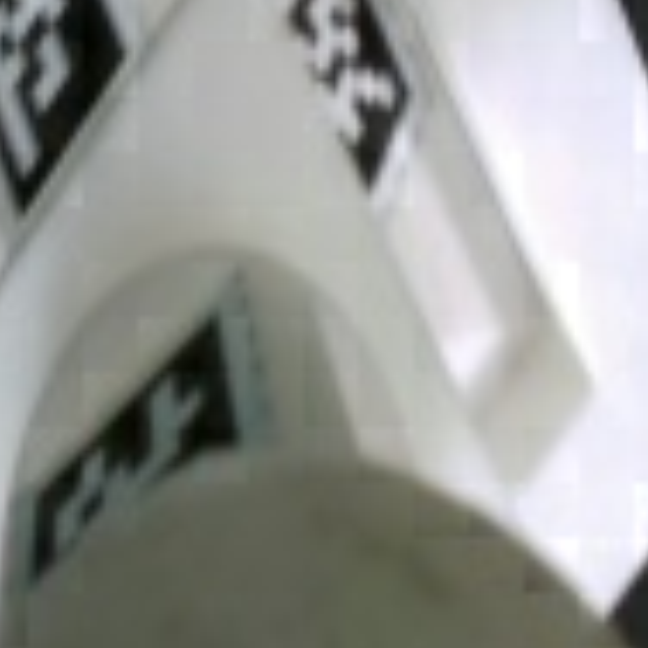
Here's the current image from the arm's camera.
<question>I'm trying to figure out if the spot at pixel x=299, y=141 or the spot at pixel x=479, y=306 is closer to the camera. Which?</question>
<answer>The spot at pixel x=299, y=141.</answer>
<question>Could you check which is nearer to the camera, the spot at pixel x=603, y=486 or the spot at pixel x=44, y=86?</question>
<answer>The spot at pixel x=44, y=86.</answer>
<question>What's the distance to the spot at pixel x=417, y=51 from the camera position in millimeters?</question>
<answer>About 165 mm.</answer>
<question>What's the distance from my viewpoint to the spot at pixel x=286, y=3 in millimeters?</question>
<answer>About 157 mm.</answer>
<question>If I'm looking through this camera, how far away is the spot at pixel x=444, y=79 in millimeters?</question>
<answer>About 161 mm.</answer>
<question>Distance between the spot at pixel x=417, y=51 and the spot at pixel x=286, y=3 please
Answer in millimeters.</question>
<answer>About 21 mm.</answer>
